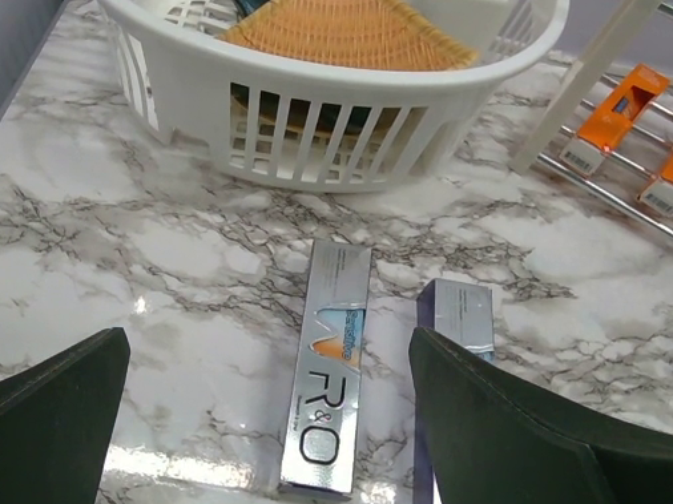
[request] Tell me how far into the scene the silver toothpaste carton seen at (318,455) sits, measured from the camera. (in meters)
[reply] 0.334 meters
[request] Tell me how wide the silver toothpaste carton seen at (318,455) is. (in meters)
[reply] 0.044 meters
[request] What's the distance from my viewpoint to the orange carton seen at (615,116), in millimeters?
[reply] 497 millimeters
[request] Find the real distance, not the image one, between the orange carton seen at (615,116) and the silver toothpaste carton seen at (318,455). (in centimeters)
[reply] 43.2 centimeters
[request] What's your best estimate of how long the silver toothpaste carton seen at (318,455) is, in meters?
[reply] 0.185 meters
